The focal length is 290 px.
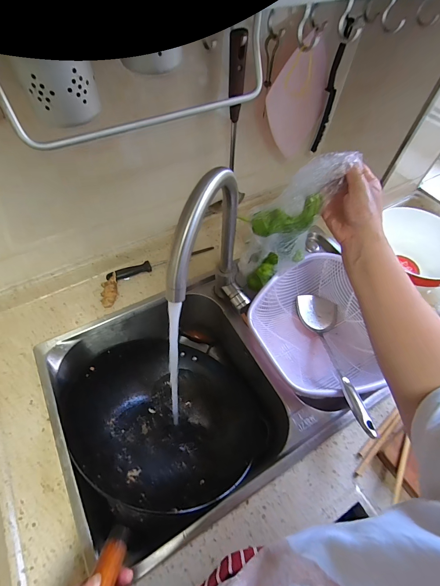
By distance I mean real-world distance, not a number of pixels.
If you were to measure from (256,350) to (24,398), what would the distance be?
420mm

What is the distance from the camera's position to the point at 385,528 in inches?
8.55

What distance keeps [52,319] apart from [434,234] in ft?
2.781

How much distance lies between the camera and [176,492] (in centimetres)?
49.0

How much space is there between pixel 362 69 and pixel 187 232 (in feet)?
2.092

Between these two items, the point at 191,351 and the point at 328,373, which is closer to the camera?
the point at 328,373

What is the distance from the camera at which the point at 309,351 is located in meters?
0.629

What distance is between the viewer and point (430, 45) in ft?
1.585

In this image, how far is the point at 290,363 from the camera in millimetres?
602

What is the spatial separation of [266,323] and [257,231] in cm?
24.1

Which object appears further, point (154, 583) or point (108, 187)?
point (108, 187)

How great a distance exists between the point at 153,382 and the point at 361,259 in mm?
514

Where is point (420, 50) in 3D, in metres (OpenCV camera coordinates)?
(0.348, -0.422, 0.502)

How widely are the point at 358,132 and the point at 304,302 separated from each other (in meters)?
0.413

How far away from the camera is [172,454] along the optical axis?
0.568m

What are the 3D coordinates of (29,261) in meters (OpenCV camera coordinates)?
(-0.371, -0.062, 0.563)

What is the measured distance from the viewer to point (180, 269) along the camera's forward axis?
1.000ft

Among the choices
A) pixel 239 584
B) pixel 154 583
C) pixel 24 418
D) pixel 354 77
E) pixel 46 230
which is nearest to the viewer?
pixel 239 584

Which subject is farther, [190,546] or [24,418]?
[24,418]

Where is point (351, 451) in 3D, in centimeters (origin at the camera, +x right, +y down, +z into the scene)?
(21.2, 25.6, 46.7)

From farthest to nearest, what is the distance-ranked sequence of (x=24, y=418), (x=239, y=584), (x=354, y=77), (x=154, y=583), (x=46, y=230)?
(x=354, y=77)
(x=46, y=230)
(x=24, y=418)
(x=154, y=583)
(x=239, y=584)

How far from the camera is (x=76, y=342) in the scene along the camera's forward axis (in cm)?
55.1

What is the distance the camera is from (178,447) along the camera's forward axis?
581 mm
